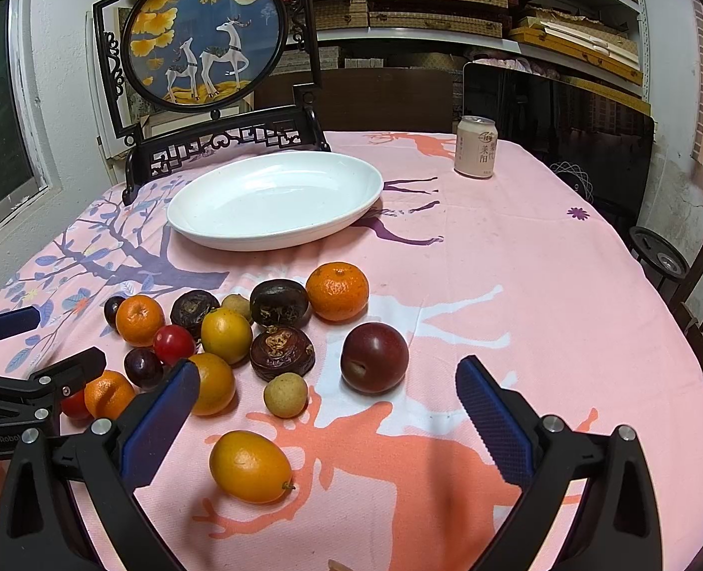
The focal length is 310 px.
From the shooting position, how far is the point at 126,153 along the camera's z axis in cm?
109.1

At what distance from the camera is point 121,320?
180 millimetres

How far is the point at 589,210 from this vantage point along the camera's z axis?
324 mm

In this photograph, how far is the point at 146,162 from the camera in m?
0.459

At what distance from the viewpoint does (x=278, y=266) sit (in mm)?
270

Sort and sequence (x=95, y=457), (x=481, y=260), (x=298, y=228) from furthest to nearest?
(x=481, y=260) > (x=298, y=228) > (x=95, y=457)

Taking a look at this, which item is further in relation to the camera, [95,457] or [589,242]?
[589,242]

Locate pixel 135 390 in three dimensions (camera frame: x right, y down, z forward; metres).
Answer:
(-0.147, 0.075, 0.166)

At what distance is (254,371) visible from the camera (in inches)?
7.41

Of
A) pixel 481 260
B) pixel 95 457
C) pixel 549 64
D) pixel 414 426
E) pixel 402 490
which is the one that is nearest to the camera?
pixel 95 457

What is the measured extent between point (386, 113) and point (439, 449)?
3.919 ft

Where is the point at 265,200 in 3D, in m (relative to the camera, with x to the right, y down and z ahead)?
(-0.108, -0.107, 0.367)

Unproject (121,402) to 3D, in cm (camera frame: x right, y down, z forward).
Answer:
(-14.3, 7.6, 14.4)

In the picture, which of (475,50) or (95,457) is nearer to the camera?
(95,457)

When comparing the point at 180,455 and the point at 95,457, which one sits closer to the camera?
the point at 95,457

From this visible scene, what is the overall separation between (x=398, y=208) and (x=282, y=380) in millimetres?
250

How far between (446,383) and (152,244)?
0.330 meters

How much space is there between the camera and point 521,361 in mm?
183

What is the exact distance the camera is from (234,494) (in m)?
0.111

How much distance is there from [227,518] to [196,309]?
14.8 centimetres

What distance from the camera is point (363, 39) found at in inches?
36.53

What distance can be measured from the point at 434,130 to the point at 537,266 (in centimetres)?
101.5

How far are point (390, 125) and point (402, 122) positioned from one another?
0.164 ft
